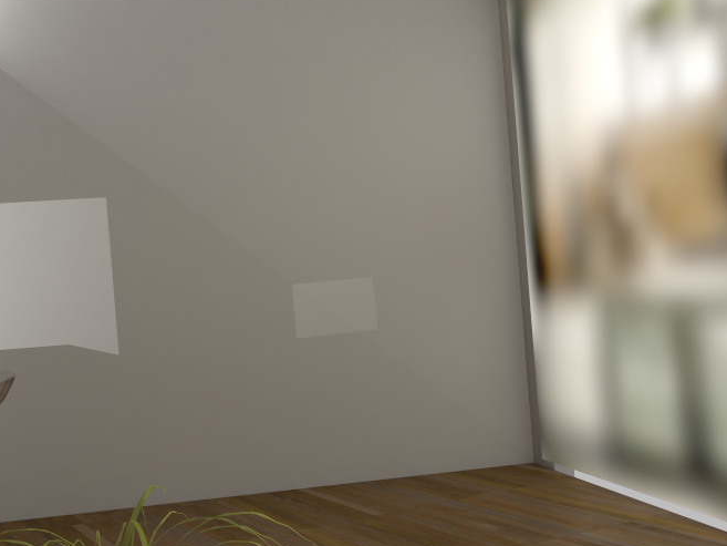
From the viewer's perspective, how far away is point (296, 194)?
17.8 feet

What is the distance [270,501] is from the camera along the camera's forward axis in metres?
5.11

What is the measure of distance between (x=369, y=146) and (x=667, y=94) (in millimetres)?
1832

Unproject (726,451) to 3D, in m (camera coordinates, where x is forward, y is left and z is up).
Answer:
(4.00, -1.43, -0.70)

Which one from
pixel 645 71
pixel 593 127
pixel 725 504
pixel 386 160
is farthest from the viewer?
pixel 386 160

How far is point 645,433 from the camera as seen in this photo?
455 centimetres

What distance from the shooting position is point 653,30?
427cm

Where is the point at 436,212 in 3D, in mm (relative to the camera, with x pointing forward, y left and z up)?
(5646, -414, 348)

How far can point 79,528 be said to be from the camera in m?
4.71

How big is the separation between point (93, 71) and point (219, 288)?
4.41ft

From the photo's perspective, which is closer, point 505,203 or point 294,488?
point 294,488

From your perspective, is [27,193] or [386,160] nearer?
[27,193]

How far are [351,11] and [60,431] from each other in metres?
2.80

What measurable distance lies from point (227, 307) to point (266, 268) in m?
0.30

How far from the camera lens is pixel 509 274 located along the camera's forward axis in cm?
575

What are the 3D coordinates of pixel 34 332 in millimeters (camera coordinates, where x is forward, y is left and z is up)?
(5026, 1717, -313)

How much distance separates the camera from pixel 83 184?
16.8 feet

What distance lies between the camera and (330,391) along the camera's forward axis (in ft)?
17.9

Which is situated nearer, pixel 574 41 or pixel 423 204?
pixel 574 41

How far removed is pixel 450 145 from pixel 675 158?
1.72m

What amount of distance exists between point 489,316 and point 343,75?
1.60 meters

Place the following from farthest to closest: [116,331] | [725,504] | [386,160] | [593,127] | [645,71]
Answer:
[386,160]
[116,331]
[593,127]
[645,71]
[725,504]

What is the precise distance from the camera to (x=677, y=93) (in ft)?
13.6
